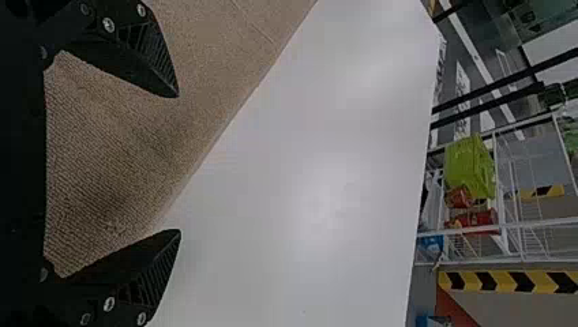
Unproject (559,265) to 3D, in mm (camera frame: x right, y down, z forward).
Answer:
(1525, 589, 1684)

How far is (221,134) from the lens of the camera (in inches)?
11.29

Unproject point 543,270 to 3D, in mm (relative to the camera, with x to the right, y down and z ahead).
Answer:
(1450, 629, 1703)

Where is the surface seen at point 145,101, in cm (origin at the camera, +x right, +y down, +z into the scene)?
(-12.1, -5.0, 24.1)

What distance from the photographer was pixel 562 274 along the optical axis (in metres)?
1.632

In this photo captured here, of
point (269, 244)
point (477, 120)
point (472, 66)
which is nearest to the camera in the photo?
point (269, 244)

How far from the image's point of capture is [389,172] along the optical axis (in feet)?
1.562

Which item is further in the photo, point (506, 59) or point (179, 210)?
point (506, 59)

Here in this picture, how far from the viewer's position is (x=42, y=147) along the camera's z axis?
9.3cm

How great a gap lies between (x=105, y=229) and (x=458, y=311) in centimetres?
260.9

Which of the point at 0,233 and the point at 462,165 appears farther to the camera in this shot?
the point at 462,165

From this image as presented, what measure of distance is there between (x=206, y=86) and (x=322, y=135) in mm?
165

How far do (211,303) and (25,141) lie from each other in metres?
0.193

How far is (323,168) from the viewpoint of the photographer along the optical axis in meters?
0.373

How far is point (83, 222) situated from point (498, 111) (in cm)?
625.9

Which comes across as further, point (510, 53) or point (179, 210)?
point (510, 53)

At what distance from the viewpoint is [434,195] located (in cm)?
206.1

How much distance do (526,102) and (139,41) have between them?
8.929 meters

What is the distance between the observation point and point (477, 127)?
3907 millimetres

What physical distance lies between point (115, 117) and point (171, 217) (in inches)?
3.43

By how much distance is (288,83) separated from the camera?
37.4 centimetres

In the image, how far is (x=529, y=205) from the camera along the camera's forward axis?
2009 millimetres

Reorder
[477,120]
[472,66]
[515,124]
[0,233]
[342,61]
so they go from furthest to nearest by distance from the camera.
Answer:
[472,66]
[477,120]
[515,124]
[342,61]
[0,233]
